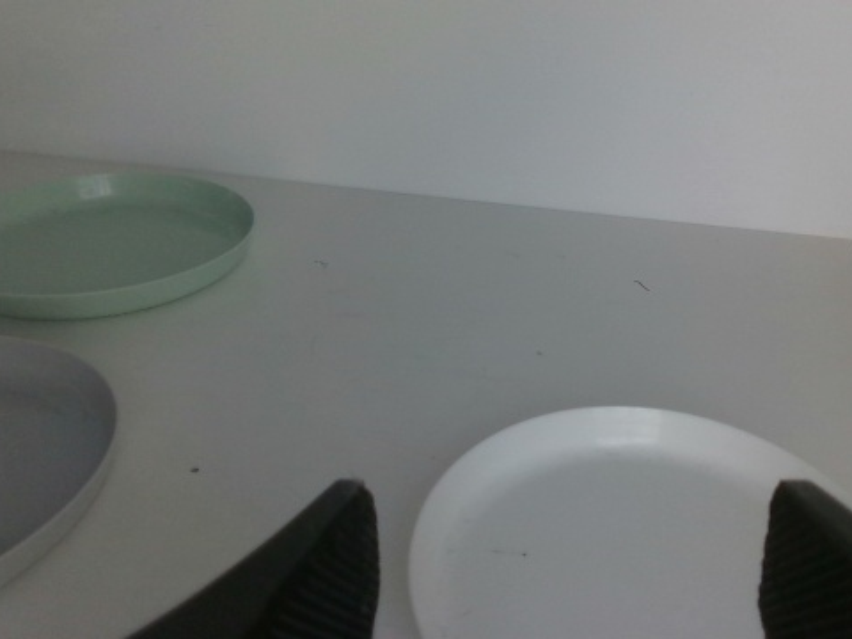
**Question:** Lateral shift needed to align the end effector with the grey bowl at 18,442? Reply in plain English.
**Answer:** In the left-right direction, the grey bowl at 18,442 is displaced from the claw by 24.2 centimetres left.

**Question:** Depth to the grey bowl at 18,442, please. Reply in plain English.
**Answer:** Along the camera's viewing axis, the grey bowl at 18,442 is 36.6 centimetres out.

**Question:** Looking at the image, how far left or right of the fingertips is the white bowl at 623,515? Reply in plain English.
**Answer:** Laterally, the white bowl at 623,515 lies away from the gripper tips by 3.2 centimetres right.

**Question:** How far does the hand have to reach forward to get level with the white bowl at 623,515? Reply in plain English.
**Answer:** For the fingertips to be even with the white bowl at 623,515, the arm must advance 20.2 centimetres.

